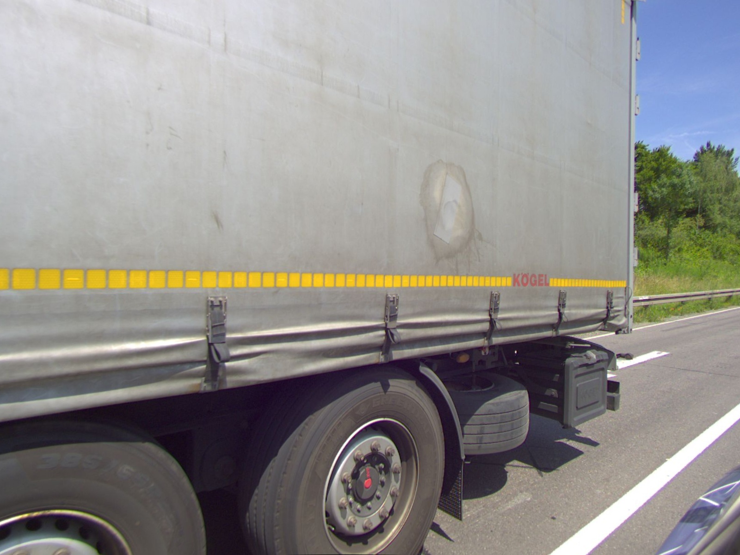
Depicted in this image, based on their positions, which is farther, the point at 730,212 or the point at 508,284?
the point at 730,212

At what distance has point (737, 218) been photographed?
56.9 metres

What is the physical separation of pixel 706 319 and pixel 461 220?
56.0 feet

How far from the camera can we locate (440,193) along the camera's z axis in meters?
1.89

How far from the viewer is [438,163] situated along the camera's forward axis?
6.29 feet

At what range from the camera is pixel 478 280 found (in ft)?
7.91

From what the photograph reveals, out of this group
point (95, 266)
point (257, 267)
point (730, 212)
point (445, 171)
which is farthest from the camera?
point (730, 212)

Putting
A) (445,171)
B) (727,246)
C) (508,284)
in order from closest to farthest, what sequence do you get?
(445,171), (508,284), (727,246)

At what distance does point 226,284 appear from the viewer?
1587mm

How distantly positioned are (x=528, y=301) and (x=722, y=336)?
38.1ft

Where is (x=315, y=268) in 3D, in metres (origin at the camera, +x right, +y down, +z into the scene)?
(-0.22, -0.03, 1.87)

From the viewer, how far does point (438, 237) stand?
188cm

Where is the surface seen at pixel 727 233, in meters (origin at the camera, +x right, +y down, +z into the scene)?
(43.33, -5.19, 58.10)

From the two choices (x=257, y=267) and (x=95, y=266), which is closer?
(x=95, y=266)

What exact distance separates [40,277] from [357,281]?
1190mm

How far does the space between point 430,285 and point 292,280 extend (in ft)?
2.71

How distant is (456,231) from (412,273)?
270 mm

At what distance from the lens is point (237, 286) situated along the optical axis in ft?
5.14

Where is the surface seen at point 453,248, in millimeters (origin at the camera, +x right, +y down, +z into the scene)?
(373, -125, 2069)

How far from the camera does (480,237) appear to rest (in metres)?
2.29

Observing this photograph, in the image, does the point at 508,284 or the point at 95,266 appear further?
the point at 508,284

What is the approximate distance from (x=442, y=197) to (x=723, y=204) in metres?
71.9

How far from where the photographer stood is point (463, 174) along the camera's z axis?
6.94 feet
